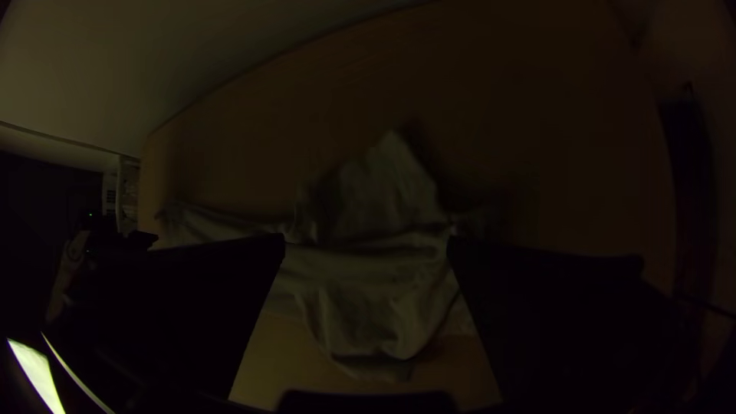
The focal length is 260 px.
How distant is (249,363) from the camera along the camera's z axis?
0.35m

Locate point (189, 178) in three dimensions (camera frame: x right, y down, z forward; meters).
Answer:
(-0.372, 0.007, 0.465)

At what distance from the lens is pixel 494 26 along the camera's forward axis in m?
0.27

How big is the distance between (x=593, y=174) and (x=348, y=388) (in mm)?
408

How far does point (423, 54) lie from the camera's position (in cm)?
30.5

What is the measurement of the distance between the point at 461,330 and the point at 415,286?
0.07 metres

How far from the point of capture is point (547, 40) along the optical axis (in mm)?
241

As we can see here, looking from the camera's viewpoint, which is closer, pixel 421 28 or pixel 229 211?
pixel 421 28

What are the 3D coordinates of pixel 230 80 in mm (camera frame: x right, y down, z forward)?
(-278, -194, 463)

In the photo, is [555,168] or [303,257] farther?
[303,257]

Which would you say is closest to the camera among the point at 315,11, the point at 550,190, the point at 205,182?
the point at 550,190

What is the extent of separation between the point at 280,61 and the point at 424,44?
0.24 metres

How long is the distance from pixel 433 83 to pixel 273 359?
1.530 feet

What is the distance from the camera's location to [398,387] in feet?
0.83

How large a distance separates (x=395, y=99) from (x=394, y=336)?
0.28m

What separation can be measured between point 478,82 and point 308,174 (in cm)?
24.2

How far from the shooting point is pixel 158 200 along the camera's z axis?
529 mm

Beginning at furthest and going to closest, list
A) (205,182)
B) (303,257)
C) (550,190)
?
1. (205,182)
2. (303,257)
3. (550,190)

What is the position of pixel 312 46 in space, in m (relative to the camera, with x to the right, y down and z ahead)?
(-0.086, -0.205, 0.379)

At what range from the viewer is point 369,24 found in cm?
34.2

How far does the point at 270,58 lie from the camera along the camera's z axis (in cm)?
41.9

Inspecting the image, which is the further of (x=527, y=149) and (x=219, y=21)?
(x=219, y=21)

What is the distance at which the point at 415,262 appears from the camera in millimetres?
266
